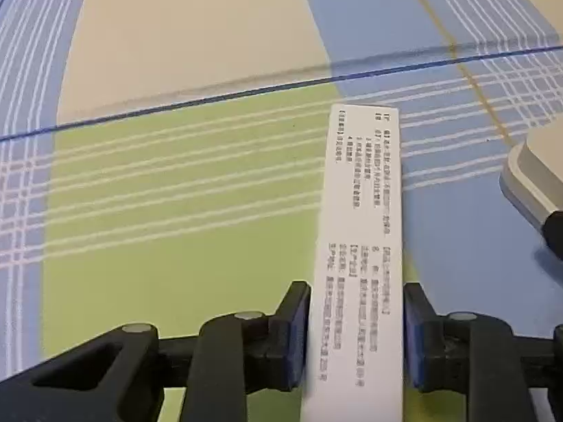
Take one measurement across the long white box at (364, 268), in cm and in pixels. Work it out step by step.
Actual size ≈ 2.5 cm
Edges: (313, 267), (402, 269)
Size in the image = √((402 - 313)² + (269 - 267)²) = 89 px
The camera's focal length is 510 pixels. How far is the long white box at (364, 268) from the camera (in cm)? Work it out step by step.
Distance from the camera = focal length × actual size / size in the image = 510 × 2.5 / 89 = 14.3 cm
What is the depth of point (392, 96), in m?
0.252
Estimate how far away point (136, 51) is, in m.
0.261
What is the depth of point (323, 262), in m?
0.142
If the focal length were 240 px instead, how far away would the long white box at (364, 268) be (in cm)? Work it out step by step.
Distance from the camera = focal length × actual size / size in the image = 240 × 2.5 / 89 = 6.7 cm
